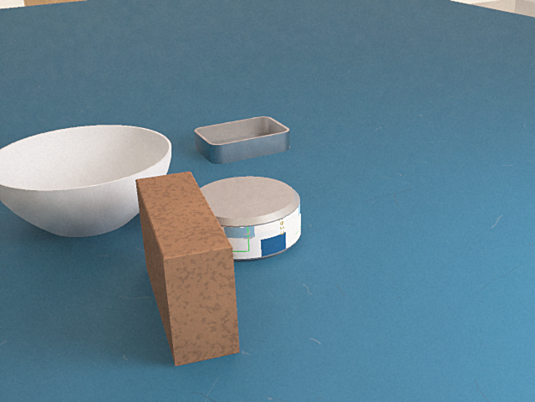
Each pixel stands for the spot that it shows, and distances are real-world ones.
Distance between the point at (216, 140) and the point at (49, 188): 7.7 in
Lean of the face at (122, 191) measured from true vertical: 15°
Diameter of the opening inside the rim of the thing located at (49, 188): 5.6 in
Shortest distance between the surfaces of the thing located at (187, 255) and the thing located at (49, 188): 1.5 in
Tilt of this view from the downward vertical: 66°
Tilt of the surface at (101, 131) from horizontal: 82°
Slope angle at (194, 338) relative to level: 90°
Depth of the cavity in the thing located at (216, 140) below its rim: 0.7 in
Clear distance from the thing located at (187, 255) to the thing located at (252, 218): 0.2 in
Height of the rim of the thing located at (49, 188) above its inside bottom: 2.1 in
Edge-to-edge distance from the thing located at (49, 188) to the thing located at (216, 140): 3.2 in
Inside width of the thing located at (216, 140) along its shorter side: 2.2 in
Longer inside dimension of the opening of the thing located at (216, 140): 3.2 in
